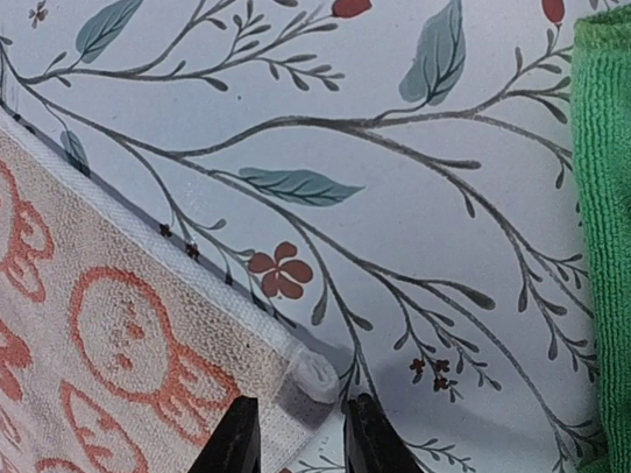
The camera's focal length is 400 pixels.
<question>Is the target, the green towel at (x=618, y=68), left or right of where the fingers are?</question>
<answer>It's right for the green towel at (x=618, y=68).</answer>
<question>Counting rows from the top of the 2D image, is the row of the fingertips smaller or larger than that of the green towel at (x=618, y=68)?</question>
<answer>The row number is larger for the fingertips.</answer>
